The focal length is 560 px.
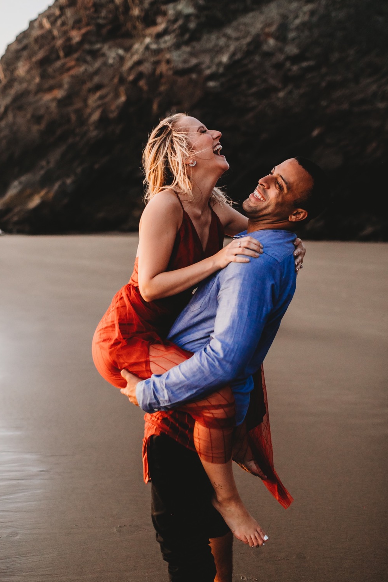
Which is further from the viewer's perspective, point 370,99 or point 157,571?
point 370,99

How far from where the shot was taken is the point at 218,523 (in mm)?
1684

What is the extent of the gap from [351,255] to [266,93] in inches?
227

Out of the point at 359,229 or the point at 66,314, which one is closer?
the point at 66,314

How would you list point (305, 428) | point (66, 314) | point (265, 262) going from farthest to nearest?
point (66, 314) > point (305, 428) > point (265, 262)

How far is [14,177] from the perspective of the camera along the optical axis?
49.4ft

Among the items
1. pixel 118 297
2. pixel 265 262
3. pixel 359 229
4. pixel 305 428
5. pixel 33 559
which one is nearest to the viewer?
pixel 265 262

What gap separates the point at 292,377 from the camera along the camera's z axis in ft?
13.2

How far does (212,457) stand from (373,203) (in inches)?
464

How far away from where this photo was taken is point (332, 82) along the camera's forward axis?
12784 millimetres

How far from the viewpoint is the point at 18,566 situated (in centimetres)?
202

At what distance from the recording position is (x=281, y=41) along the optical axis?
13.1m

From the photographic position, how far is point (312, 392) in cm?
374

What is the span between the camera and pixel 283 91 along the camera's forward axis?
1308 centimetres

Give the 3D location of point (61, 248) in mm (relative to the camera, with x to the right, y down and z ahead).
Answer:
(-2438, -781, 10254)

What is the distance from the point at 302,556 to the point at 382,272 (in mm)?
5889

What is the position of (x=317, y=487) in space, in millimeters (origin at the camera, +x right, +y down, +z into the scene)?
(577, 919, 2604)

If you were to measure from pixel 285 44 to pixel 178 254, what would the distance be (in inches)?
509

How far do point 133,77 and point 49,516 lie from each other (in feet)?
44.5

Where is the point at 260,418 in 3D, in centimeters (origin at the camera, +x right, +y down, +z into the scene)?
(21, 40, 176)

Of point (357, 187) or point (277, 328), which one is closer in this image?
point (277, 328)

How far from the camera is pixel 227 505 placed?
5.13 feet

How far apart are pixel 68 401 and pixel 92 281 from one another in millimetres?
3459
